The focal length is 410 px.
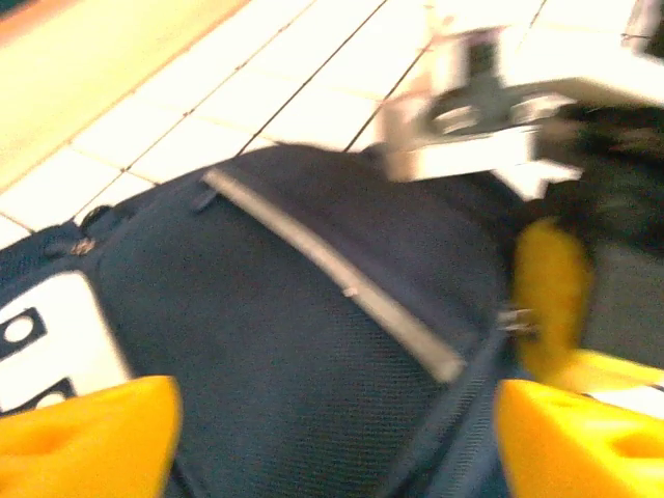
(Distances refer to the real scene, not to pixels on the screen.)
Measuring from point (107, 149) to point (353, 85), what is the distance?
0.281m

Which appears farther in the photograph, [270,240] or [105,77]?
[105,77]

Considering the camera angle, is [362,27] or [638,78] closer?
[638,78]

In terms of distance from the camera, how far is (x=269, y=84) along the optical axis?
19.01 inches

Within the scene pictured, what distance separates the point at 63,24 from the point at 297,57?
26.2 cm

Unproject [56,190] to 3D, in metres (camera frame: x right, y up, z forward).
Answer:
(-0.281, 0.063, 0.417)

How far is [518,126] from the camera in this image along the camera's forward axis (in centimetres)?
11.0

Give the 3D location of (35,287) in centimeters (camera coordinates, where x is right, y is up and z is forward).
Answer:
(-19.2, -2.4, 26.5)

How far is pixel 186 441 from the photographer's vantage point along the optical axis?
192 mm

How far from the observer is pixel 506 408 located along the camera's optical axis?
9.3 centimetres

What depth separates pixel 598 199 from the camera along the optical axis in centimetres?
12.1

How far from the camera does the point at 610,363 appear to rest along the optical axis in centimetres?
13.2

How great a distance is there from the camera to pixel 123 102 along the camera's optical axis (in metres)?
0.497

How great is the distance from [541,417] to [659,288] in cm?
7.3

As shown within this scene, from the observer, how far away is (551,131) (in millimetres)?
147

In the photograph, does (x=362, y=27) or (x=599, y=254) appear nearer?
(x=599, y=254)

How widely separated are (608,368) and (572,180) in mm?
63
